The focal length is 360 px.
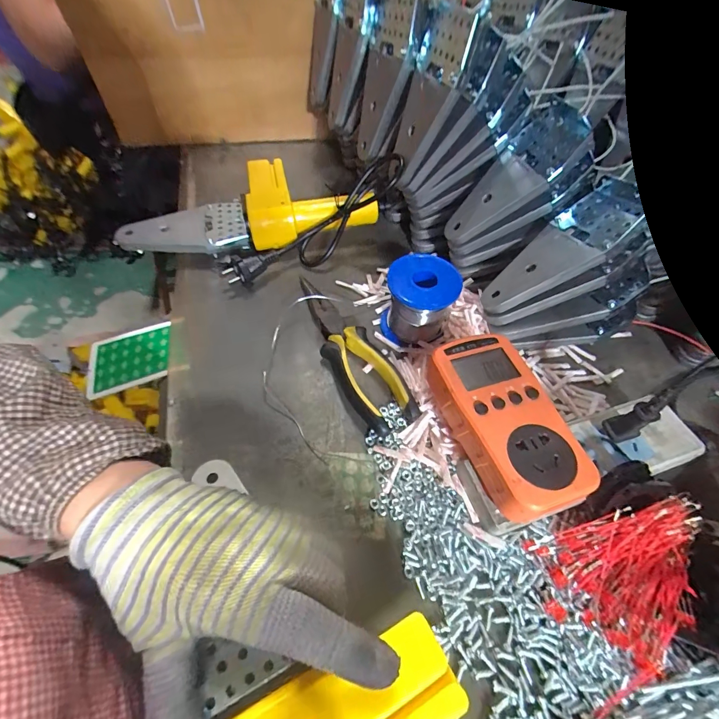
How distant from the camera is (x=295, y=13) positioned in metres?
0.376

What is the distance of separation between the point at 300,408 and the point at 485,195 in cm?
25.6

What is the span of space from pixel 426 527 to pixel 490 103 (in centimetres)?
34.3

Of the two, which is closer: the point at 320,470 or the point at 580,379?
the point at 320,470

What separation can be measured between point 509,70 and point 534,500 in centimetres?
33.3

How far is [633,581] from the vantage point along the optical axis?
0.224 metres

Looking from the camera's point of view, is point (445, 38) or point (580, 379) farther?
point (580, 379)

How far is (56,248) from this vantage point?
63.85 inches

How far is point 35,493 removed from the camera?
0.185 meters

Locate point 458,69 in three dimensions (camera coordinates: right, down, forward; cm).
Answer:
(7.4, -21.7, 27.1)

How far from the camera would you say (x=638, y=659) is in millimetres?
209

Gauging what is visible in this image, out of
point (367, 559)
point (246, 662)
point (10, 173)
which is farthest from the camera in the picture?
point (10, 173)

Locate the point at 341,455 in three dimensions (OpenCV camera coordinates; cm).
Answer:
(-1.4, 7.5, 28.1)

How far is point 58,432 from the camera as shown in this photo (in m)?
0.200

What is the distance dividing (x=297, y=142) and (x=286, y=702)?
2.044 feet

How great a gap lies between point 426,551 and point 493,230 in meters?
0.280

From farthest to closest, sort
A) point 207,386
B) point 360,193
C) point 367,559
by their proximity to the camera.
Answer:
1. point 360,193
2. point 207,386
3. point 367,559

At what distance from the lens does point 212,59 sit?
393 mm

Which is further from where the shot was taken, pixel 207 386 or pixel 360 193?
pixel 360 193

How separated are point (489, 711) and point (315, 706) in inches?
4.27

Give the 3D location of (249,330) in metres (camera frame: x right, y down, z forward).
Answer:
(-0.102, -0.027, 0.336)

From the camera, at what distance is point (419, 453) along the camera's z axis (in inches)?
10.70

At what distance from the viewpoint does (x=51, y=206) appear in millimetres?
1657
